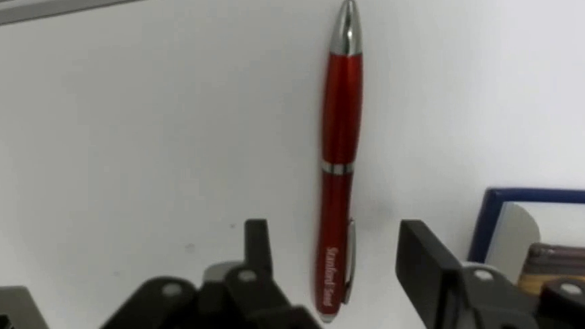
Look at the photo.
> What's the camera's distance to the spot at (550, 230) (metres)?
0.186 m.
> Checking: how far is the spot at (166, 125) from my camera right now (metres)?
0.178 m.
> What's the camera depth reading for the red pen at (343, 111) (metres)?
0.170 m.
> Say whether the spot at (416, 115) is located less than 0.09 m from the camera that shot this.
No.
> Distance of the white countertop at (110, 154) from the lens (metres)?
0.184 m.
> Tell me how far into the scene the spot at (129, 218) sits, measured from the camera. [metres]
0.198 m.
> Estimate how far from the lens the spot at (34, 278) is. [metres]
0.216 m.
